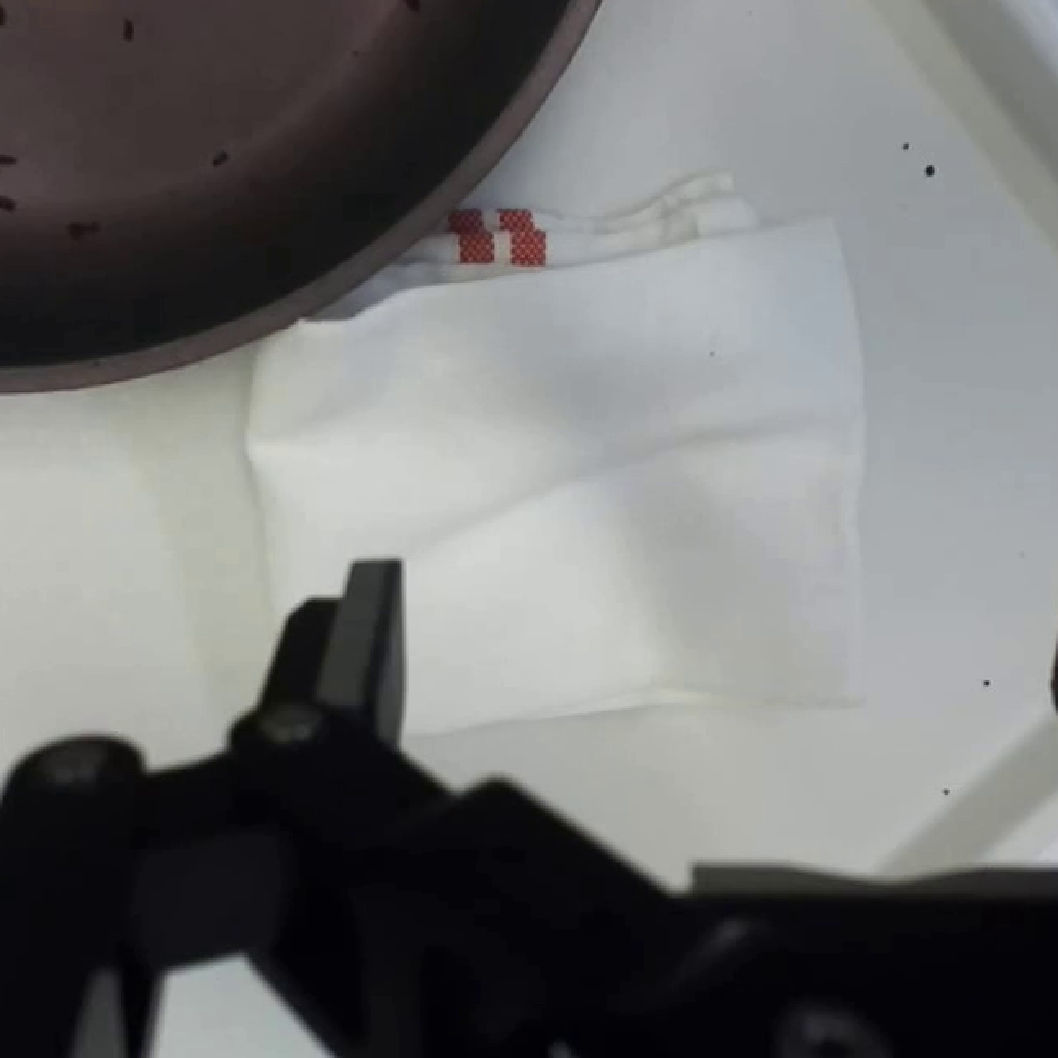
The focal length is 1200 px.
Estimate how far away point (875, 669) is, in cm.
39.2
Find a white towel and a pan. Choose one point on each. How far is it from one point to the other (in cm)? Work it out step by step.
White towel: at (582, 486), depth ≈ 35.4 cm
Pan: at (108, 94), depth ≈ 32.4 cm
Offset across the image ≈ 16.8 cm
Depth offset = 35.4 - 32.4 = 3.0 cm
Total distance = √(offset across the image² + depth offset²) = √(16.8² + 3.0²) = 17.1 cm
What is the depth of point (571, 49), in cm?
27.8
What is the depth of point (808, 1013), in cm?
7.4
